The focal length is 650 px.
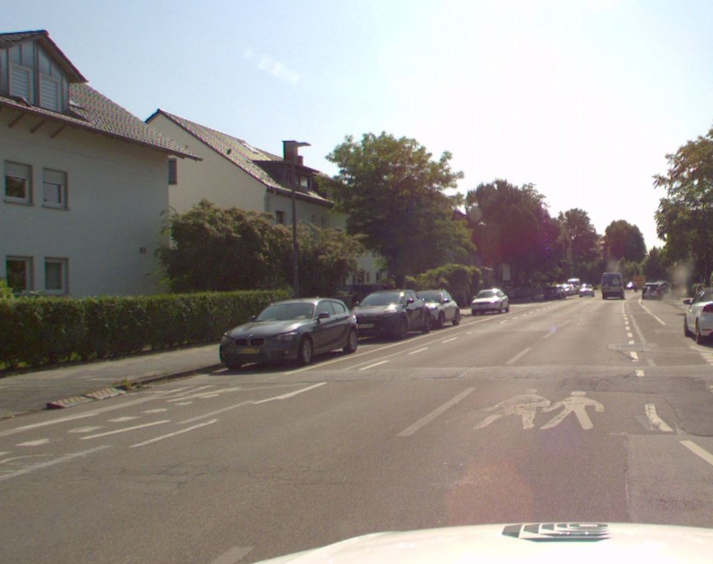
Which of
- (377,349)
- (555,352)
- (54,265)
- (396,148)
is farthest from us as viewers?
(396,148)

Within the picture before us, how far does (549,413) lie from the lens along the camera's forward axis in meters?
7.12

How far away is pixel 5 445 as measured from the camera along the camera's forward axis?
824cm

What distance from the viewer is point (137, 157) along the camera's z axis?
2721 cm

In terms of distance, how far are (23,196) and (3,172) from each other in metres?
3.56

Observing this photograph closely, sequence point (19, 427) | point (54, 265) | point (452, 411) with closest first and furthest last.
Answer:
point (452, 411), point (19, 427), point (54, 265)

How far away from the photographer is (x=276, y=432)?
7.31m

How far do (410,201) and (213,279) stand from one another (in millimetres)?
12981

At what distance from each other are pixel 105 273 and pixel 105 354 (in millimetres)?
8798

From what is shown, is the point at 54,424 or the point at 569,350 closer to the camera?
the point at 54,424

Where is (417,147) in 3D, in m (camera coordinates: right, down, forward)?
(3.87, -7.81, 38.50)

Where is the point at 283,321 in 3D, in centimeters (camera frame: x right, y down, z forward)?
(-134, 83, 1501)

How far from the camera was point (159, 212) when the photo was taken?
27224 mm

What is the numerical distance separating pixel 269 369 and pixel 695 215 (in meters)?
25.3

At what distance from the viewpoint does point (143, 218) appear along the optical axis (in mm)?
27420

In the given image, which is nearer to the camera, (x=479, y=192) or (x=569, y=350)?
(x=569, y=350)

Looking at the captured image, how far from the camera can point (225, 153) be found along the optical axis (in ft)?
119

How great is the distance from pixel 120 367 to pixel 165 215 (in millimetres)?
14093

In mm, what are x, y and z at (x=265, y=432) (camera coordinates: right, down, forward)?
(-824, 1548, 7316)

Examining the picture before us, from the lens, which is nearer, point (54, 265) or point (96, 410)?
point (96, 410)

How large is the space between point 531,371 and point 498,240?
53513 mm

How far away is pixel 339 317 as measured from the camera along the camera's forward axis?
54.0 feet

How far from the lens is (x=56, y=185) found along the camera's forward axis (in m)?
25.0
